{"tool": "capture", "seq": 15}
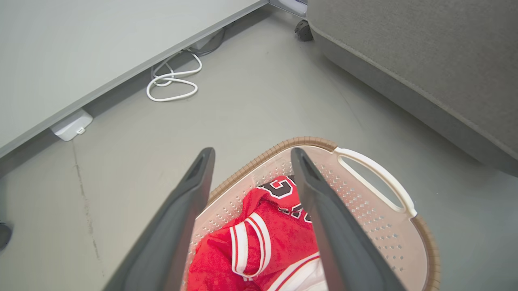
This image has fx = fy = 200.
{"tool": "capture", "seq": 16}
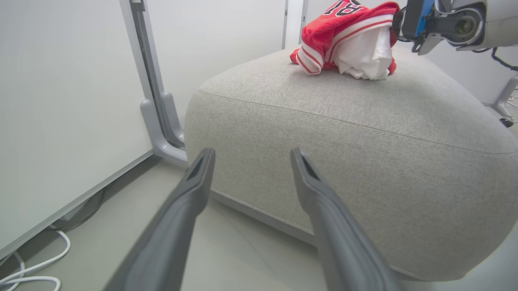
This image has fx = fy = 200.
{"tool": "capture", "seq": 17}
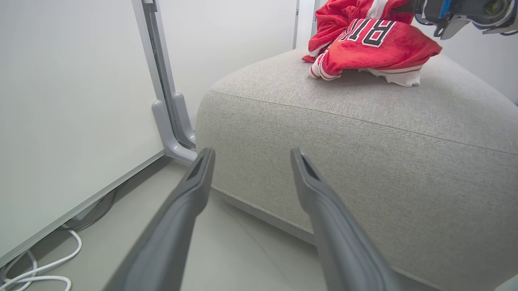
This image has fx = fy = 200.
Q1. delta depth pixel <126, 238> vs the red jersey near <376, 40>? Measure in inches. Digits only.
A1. 7.7

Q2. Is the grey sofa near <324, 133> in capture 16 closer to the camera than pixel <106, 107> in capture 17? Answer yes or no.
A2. yes

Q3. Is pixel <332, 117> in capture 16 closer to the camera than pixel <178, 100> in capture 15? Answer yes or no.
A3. yes

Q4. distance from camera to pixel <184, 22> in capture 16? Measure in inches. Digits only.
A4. 24.4

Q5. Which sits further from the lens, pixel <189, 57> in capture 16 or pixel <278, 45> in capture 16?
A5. pixel <278, 45> in capture 16

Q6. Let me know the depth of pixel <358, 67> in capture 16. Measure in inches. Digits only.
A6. 12.9

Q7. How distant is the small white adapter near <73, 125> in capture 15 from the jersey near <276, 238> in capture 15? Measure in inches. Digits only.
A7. 23.4

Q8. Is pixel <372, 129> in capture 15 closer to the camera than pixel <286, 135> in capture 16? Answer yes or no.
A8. no

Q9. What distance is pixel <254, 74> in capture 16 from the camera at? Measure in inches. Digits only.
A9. 15.4

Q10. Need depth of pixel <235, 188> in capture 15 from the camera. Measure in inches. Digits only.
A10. 10.6

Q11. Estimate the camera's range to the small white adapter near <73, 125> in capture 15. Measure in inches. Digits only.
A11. 19.9

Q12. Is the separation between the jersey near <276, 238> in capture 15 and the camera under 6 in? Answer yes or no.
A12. no

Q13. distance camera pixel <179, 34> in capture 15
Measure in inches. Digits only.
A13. 20.8

